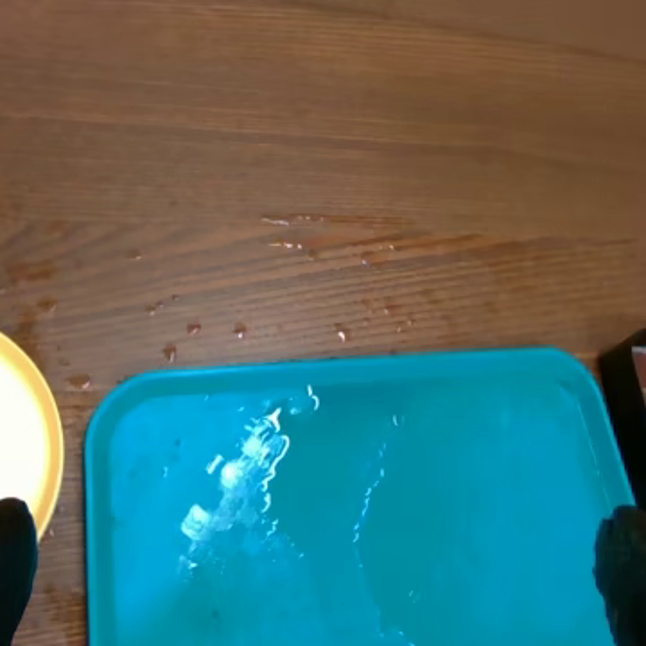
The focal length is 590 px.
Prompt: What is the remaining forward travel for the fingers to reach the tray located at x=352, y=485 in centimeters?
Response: 25.0

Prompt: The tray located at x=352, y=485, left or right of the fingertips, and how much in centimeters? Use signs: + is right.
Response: 2.4

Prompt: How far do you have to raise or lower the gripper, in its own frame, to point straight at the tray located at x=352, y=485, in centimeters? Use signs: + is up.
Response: -21.1

